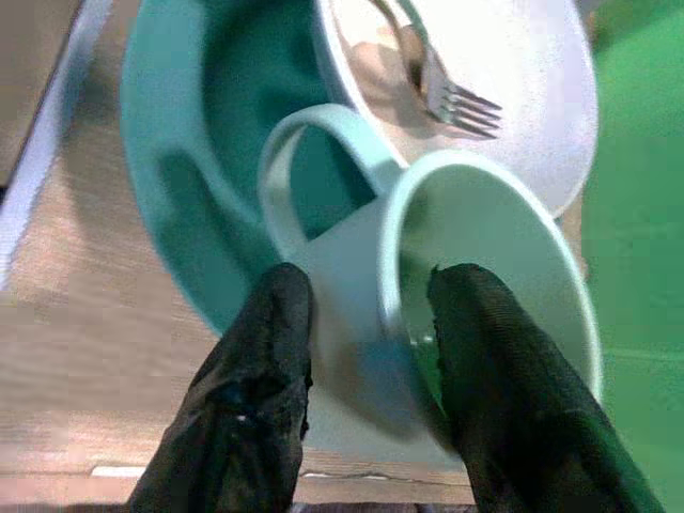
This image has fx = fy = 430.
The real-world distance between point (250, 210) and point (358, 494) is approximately 127 millimetres.
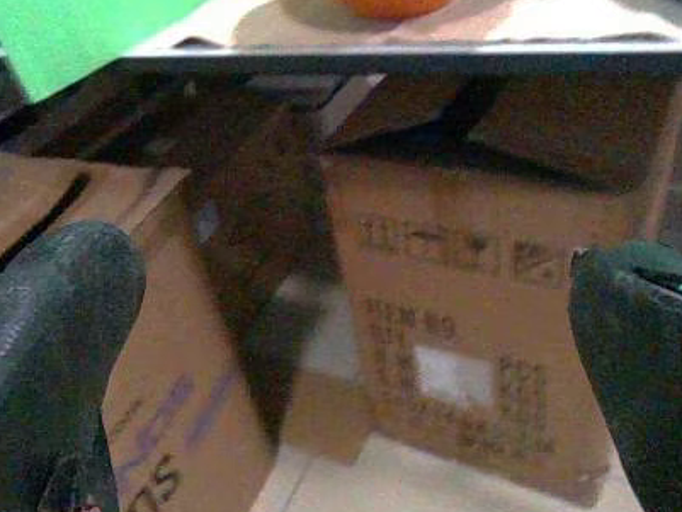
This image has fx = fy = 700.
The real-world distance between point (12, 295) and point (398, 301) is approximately 777 millimetres.
